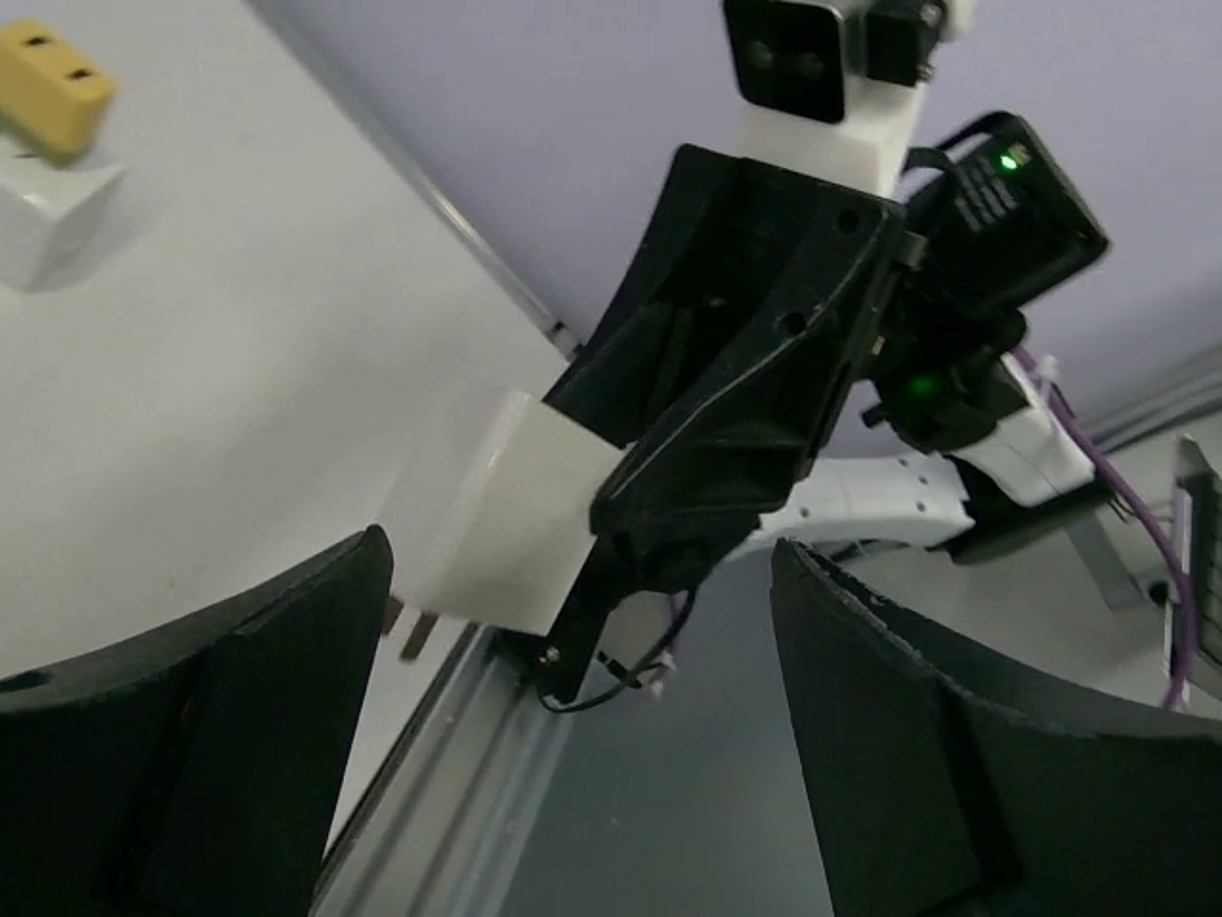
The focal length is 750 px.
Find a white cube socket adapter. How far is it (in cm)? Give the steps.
Position in the image: (485, 516)
Edges: (449, 616), (541, 404)
Span in the image = √((541 - 449)² + (616 - 404)²) = 231 px
True span ≈ 5.3 cm
Distance = focal length × true span / span in the image = 750 × 5.3 / 231 = 17.2 cm
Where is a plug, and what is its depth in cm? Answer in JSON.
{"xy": [58, 94], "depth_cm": 31.9}
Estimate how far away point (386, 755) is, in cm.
39.5
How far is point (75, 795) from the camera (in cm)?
6.3
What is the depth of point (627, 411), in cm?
24.3
